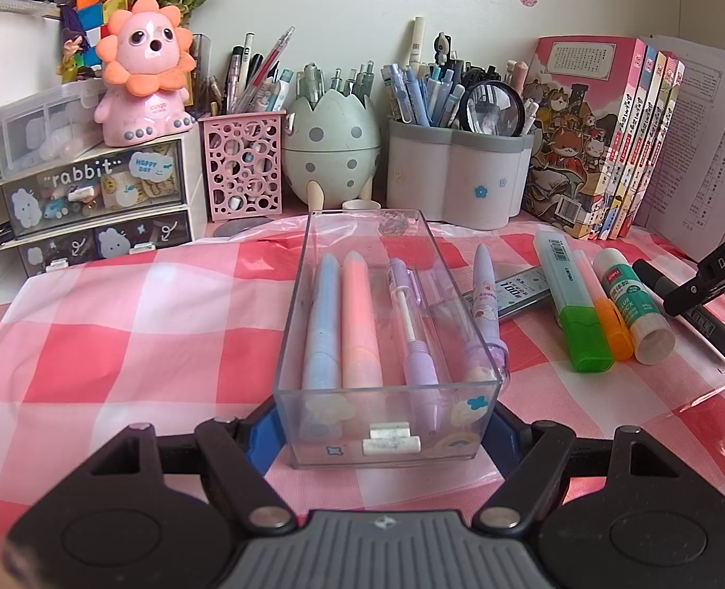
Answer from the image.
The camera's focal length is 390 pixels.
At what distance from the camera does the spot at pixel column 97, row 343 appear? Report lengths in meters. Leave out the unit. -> 0.176
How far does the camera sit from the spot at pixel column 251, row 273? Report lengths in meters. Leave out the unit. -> 0.254
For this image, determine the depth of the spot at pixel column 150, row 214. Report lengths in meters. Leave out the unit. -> 0.236
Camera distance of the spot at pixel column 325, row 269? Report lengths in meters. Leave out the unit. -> 0.236
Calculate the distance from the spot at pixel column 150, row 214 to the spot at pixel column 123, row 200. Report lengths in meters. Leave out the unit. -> 0.023
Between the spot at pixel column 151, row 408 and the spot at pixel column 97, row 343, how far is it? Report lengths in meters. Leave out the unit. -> 0.062
